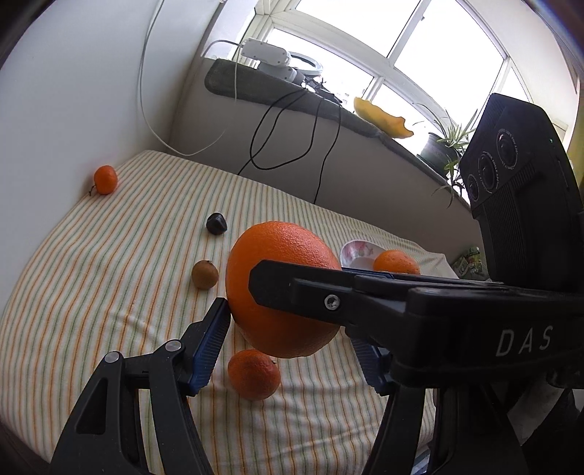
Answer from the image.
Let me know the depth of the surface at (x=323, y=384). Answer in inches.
6.5 inches
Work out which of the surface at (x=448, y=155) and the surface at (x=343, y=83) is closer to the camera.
the surface at (x=448, y=155)
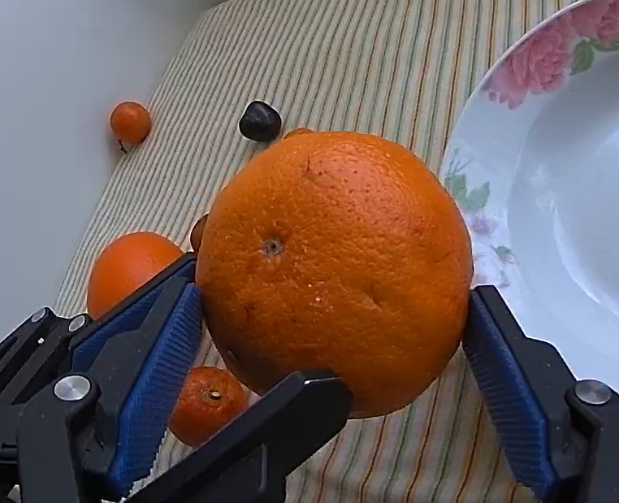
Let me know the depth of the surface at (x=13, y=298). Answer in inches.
14.4 inches
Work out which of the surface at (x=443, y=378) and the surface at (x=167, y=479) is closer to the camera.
the surface at (x=167, y=479)
